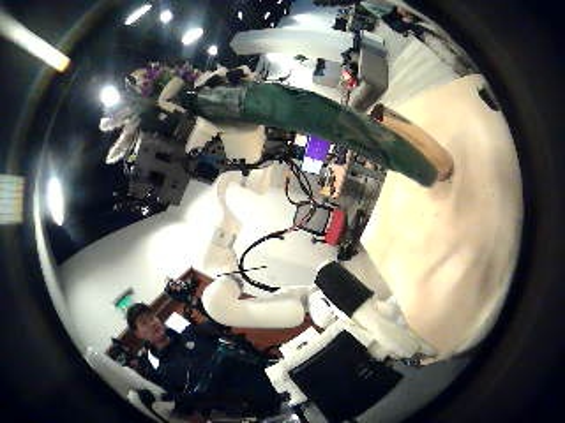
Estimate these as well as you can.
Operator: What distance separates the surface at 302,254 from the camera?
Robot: around 206.7 cm
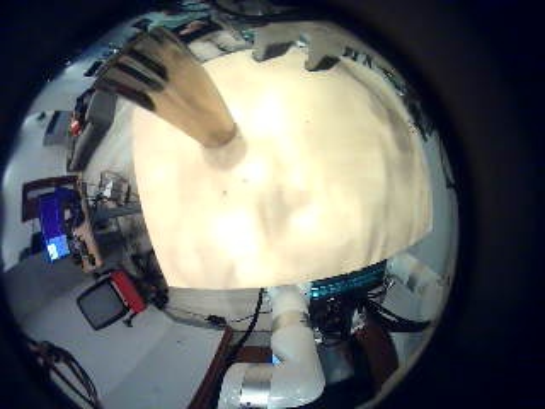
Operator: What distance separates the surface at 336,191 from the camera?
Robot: around 22.5 cm
